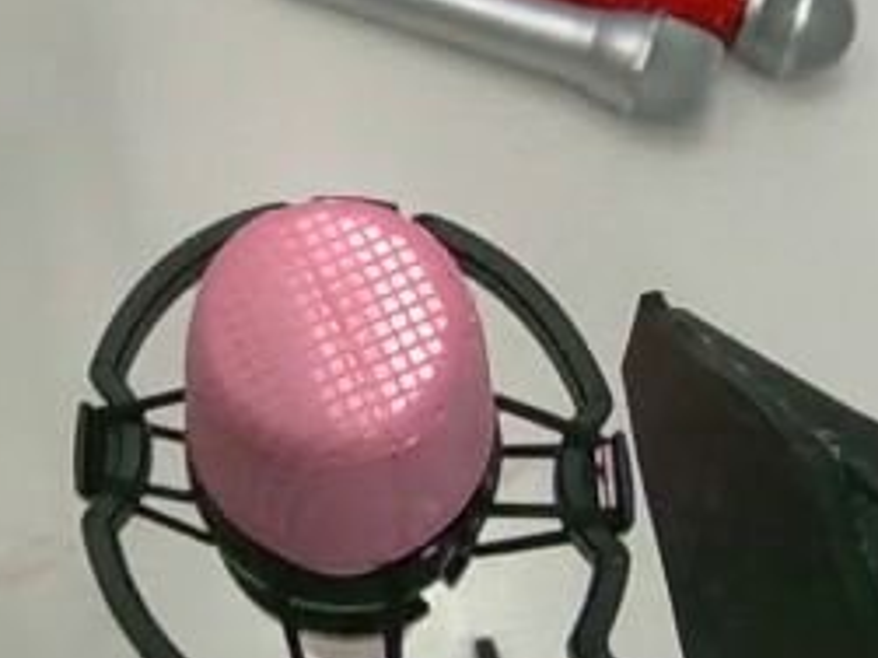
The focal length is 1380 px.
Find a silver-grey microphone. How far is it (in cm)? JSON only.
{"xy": [641, 64], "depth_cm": 60.5}
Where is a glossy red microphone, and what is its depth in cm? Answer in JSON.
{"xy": [788, 15], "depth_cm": 61.2}
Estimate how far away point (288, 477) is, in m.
0.17
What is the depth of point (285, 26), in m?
0.68
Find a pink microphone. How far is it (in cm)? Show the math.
Location: (337, 355)
Endpoints: (187, 390), (491, 390)
Size in the image = 491 - 187 = 304 px
Physical size ≈ 3.9 cm
Depth = focal length × physical size / size in the image = 1380 × 3.9 / 304 = 17.7 cm
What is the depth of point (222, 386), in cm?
17.1
